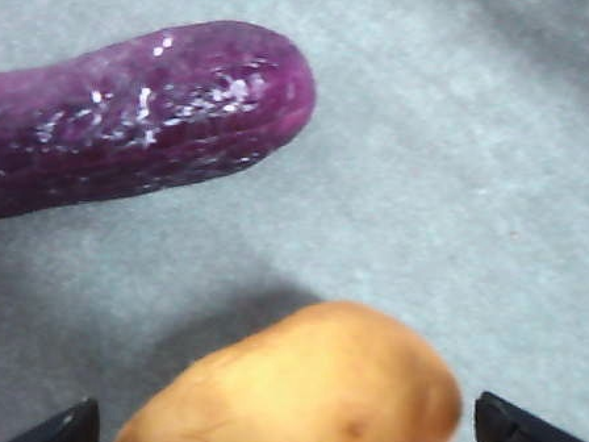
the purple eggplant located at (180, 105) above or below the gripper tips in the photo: above
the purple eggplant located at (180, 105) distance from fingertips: 4in
